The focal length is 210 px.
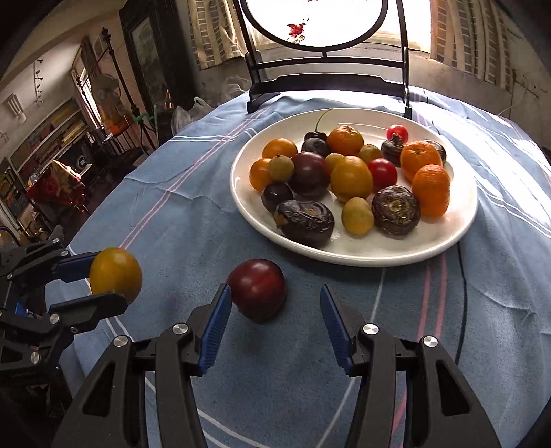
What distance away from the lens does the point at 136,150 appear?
231.2cm

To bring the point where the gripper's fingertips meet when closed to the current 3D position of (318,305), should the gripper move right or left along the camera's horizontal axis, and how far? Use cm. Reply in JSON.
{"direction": "right", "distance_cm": 2.7}

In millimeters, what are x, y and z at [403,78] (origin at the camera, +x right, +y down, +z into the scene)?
(253, -314, 280)

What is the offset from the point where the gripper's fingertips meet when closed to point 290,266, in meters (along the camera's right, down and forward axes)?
(0.010, -0.012, 0.034)

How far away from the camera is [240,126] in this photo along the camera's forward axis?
0.364m

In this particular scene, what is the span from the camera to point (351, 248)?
0.497ft

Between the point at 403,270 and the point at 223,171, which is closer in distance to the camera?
the point at 403,270

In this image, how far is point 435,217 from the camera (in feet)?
0.482

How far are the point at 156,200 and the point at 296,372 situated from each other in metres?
0.278

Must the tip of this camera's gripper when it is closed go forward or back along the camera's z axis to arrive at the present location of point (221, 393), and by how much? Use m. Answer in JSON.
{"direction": "back", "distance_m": 0.020}

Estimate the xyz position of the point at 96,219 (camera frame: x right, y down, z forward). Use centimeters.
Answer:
(-32.4, -2.7, 27.8)

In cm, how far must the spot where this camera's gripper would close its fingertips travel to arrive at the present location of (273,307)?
1.0

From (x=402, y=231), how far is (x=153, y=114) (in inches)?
77.37

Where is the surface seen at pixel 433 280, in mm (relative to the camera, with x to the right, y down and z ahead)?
(119, 35, 126)

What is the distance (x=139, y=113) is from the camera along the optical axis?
59.12 inches

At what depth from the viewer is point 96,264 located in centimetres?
9.3

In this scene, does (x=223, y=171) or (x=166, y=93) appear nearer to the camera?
(x=223, y=171)

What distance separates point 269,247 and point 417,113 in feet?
1.343

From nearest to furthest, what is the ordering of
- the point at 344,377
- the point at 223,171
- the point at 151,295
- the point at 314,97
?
the point at 344,377
the point at 151,295
the point at 223,171
the point at 314,97

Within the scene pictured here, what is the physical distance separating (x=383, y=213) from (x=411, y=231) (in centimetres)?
3.2

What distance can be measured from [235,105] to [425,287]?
54.4cm

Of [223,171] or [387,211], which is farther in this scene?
[223,171]

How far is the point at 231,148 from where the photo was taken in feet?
0.908

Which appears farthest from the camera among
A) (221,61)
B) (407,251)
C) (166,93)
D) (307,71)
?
(166,93)

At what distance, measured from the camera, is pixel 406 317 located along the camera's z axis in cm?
11.8

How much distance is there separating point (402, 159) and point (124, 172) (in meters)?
3.184

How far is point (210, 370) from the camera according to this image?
0.121m
